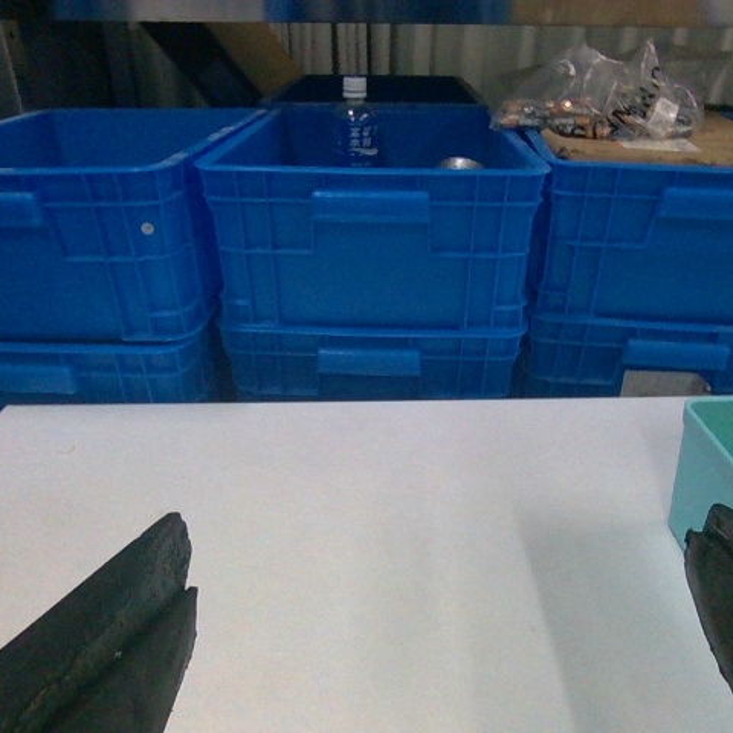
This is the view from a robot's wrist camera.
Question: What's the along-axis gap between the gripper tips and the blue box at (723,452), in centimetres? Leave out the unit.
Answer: 21.3

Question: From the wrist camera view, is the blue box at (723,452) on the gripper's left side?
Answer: No.

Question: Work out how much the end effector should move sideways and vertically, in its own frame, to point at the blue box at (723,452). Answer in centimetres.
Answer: right: 18.6 and down: 14.9

